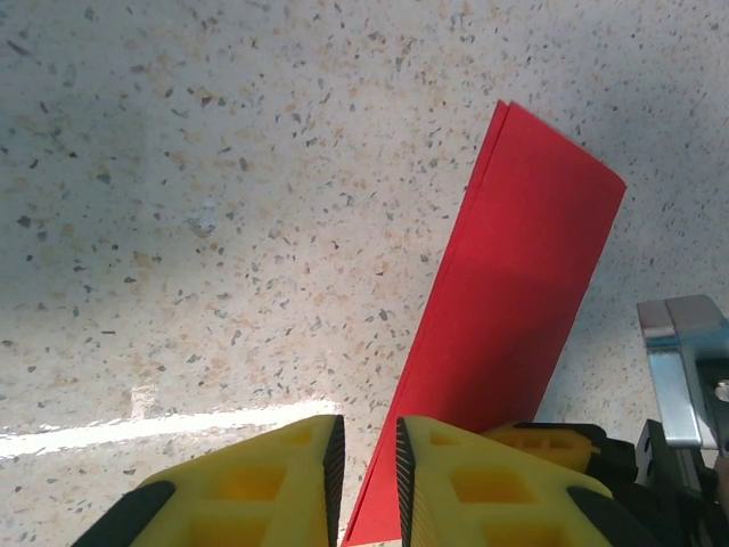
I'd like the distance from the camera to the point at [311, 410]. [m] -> about 0.158 m
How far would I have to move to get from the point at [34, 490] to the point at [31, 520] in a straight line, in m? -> about 0.009 m
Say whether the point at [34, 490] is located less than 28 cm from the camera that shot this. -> yes
